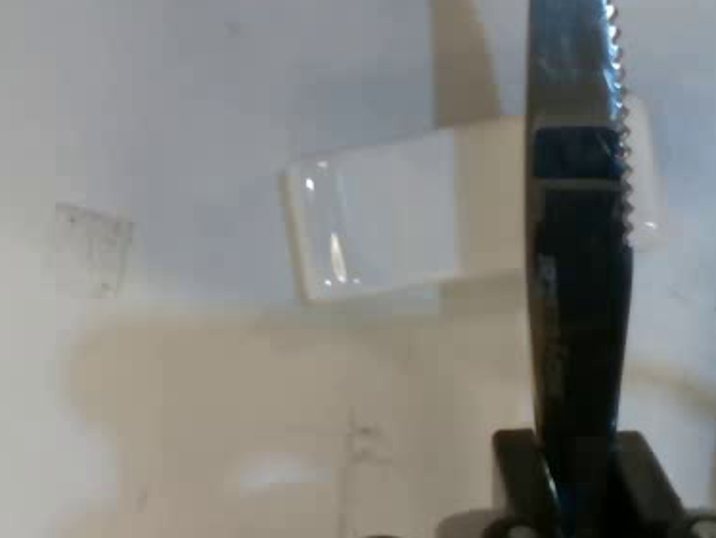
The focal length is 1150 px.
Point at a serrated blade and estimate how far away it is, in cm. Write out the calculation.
Location: (577, 115)
Edges: (528, 191), (625, 190)
Span in pixels = √((625 - 528)² + (191 - 190)²) = 97 px
Real span ≈ 1.3 cm
Distance from the camera = focal length · real span / span in pixels = 1150 · 1.3 / 97 = 15.4 cm
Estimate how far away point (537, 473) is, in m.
0.164
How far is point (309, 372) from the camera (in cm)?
25.5
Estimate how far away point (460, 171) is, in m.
0.235
